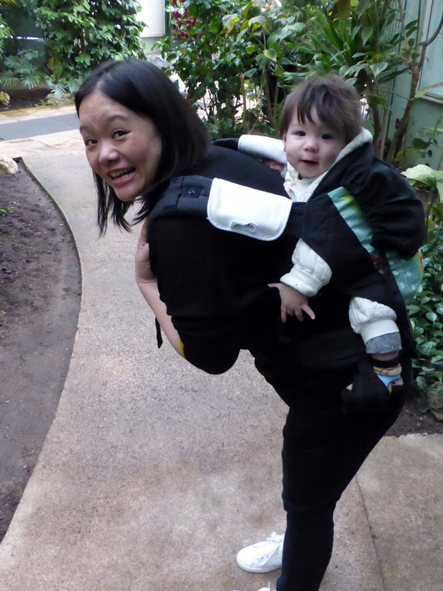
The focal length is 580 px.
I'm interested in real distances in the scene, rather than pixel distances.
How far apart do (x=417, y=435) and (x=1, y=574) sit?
1873 millimetres

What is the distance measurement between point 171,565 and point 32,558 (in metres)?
0.52

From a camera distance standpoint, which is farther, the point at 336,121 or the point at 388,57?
the point at 388,57

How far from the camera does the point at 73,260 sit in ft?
16.5

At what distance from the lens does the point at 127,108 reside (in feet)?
4.16

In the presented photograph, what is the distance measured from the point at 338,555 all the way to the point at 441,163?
4308 mm

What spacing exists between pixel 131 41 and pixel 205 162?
13221 mm

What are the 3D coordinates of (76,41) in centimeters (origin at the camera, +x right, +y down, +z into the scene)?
(-312, -548, 1264)

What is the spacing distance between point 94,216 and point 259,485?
390 cm

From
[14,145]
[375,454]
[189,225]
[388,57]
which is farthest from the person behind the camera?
[14,145]

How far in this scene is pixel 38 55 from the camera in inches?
502

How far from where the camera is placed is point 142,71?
4.19 feet

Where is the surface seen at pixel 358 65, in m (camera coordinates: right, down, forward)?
(0.94, -1.58, 3.96)

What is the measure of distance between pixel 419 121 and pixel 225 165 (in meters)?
5.49

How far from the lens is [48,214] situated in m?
5.96

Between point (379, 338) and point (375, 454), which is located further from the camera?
point (375, 454)

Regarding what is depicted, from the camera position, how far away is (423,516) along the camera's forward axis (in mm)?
2253

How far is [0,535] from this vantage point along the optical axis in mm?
2298

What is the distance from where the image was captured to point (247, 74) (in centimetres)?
602

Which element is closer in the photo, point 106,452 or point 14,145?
point 106,452

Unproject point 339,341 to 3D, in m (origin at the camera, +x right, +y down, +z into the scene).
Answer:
(0.26, 0.10, 1.28)

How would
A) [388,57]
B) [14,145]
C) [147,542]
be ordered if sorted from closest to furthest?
[147,542]
[388,57]
[14,145]

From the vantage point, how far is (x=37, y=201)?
6.27 m
